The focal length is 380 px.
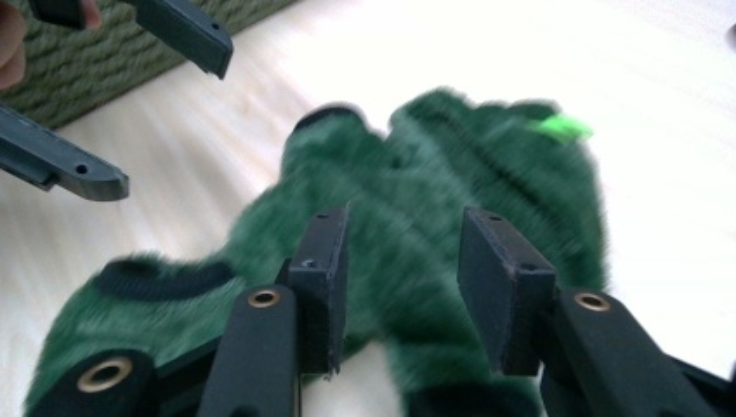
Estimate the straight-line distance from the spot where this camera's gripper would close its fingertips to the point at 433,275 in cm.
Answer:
3.2

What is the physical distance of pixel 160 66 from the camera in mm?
291

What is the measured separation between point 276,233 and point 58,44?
0.23 m

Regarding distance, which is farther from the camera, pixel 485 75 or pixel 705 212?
pixel 485 75

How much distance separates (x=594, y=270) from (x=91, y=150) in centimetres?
31.2

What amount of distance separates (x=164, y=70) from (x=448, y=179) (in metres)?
0.25

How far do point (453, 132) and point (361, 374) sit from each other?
120 mm

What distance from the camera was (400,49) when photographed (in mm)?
274

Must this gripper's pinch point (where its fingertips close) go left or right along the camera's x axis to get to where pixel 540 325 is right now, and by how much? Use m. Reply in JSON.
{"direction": "right", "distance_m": 0.022}

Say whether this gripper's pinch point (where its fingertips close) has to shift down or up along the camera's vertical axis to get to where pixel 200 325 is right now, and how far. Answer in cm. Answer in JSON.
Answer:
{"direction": "down", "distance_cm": 3.4}

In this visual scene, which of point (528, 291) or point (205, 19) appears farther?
point (205, 19)

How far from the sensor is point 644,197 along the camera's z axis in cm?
18.8

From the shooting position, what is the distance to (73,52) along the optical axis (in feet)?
0.83

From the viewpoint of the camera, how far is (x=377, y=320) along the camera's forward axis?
0.14 meters

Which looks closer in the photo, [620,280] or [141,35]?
[620,280]

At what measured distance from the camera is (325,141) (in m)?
0.17

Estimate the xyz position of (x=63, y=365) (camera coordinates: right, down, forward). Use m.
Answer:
(-0.089, 0.046, 0.109)

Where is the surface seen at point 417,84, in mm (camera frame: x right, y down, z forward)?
(33, -83, 252)

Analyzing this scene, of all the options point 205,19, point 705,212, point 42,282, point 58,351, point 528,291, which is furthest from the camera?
point 42,282

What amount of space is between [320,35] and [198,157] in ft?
0.45

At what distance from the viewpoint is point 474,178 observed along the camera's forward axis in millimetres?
172

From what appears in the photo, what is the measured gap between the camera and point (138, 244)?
213 mm

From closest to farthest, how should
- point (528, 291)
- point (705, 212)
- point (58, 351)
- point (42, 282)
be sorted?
point (528, 291) → point (58, 351) → point (705, 212) → point (42, 282)

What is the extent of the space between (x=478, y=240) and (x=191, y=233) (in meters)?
0.18

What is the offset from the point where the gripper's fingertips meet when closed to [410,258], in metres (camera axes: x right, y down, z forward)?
(0.007, 0.012, 0.026)

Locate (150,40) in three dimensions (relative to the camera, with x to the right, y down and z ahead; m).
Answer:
(-0.160, -0.123, 0.276)

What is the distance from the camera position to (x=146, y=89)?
0.29m
